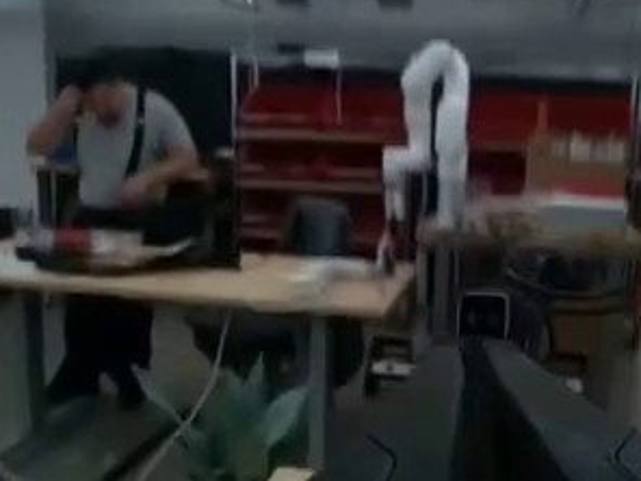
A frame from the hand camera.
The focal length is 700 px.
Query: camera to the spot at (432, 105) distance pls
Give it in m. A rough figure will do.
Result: Roughly 2.5 meters from the viewpoint.
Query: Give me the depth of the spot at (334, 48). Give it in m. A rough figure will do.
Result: 5.0 meters from the camera.
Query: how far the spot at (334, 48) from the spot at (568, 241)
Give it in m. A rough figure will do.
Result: Approximately 3.1 meters.
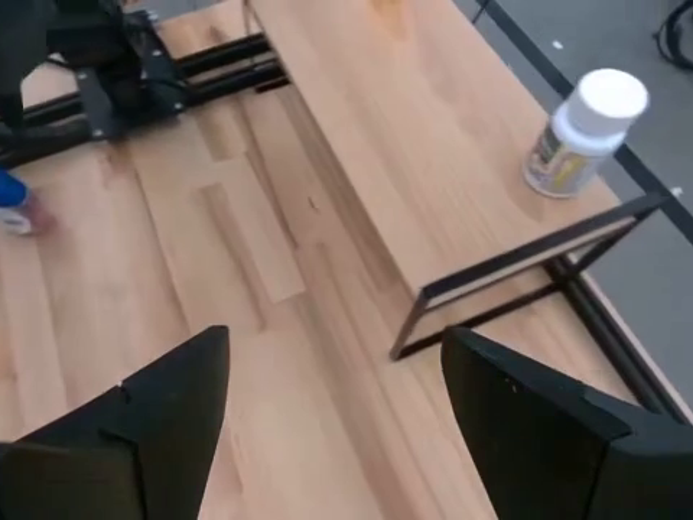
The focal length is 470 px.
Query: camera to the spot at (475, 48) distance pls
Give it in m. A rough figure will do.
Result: Roughly 0.5 meters from the viewpoint.
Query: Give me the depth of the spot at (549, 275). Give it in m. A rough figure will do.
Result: 0.5 meters from the camera.
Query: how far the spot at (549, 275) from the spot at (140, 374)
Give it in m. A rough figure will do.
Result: Approximately 0.5 meters.
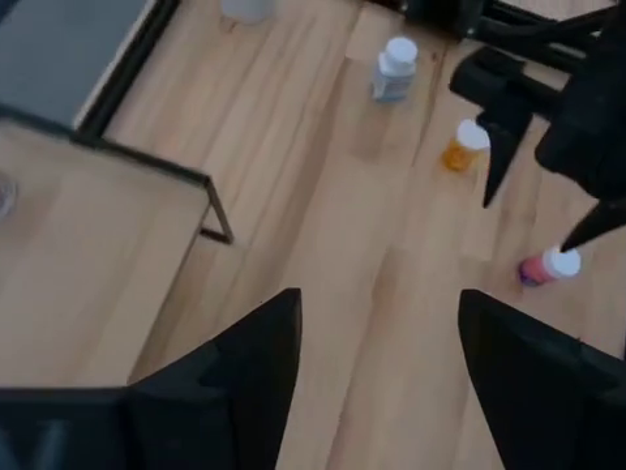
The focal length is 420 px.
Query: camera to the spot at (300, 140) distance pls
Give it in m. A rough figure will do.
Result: Roughly 0.6 meters from the viewpoint.
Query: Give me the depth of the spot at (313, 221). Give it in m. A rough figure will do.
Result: 0.5 meters from the camera.
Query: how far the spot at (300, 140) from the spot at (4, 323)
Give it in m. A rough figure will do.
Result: Approximately 0.4 meters.
